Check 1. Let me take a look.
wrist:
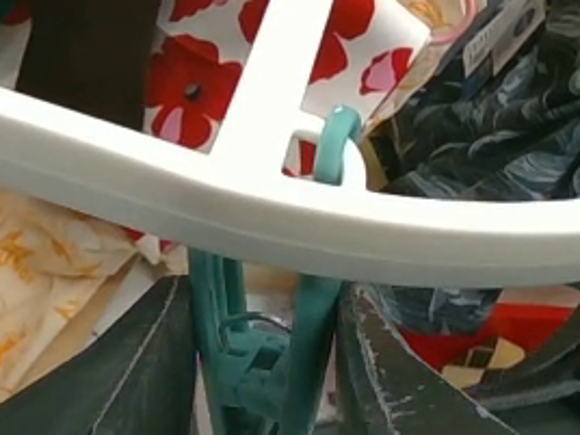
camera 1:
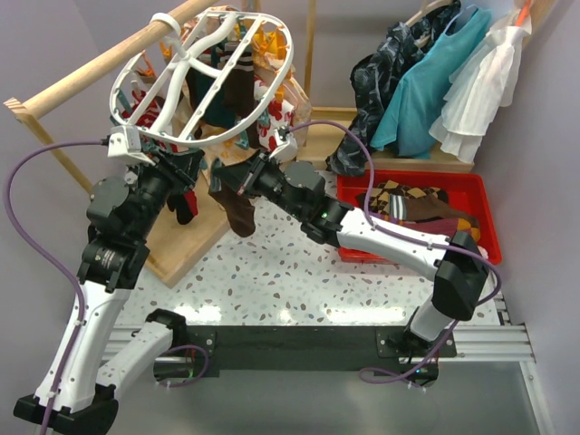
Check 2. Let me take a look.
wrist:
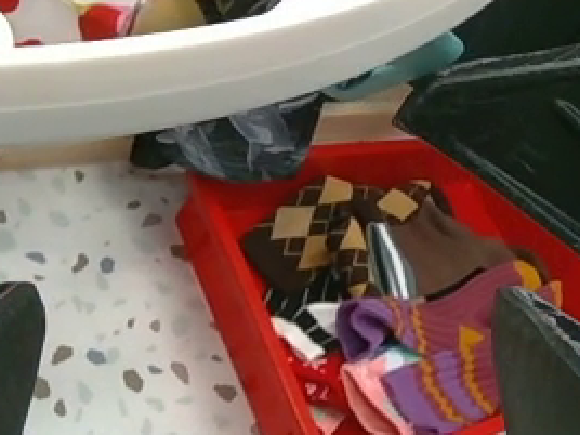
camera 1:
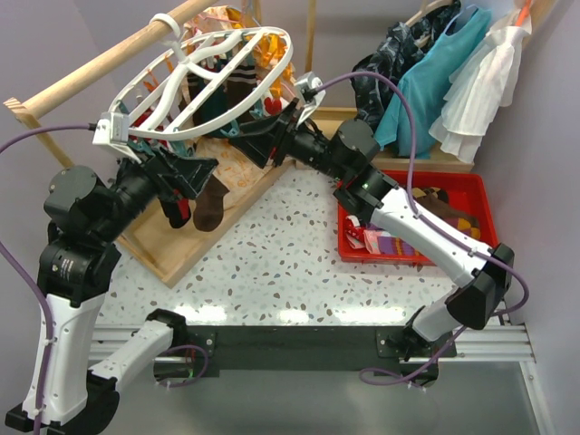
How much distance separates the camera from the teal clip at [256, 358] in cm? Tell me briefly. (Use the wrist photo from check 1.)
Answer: Roughly 13.8 cm.
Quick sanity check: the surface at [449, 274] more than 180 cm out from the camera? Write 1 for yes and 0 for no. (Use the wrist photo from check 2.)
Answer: 0
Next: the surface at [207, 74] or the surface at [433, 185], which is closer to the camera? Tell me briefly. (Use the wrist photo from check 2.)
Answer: Closer: the surface at [207, 74]
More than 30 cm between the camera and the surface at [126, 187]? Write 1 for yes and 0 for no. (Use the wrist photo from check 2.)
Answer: 1
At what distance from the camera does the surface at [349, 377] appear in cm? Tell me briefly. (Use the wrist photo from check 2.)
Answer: It's roughly 67.8 cm from the lens.
